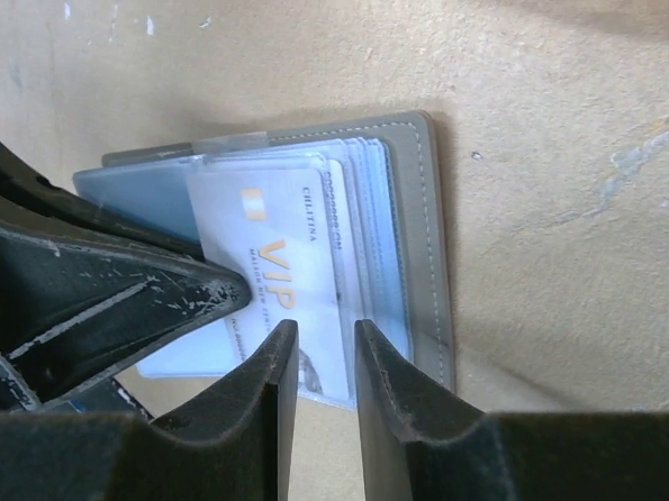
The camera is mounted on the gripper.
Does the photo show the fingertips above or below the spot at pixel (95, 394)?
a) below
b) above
b

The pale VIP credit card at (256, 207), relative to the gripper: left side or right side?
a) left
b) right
a

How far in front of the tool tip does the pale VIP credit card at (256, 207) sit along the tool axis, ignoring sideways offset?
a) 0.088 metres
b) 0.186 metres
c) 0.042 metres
c

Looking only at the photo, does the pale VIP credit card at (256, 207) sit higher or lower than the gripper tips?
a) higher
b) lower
a

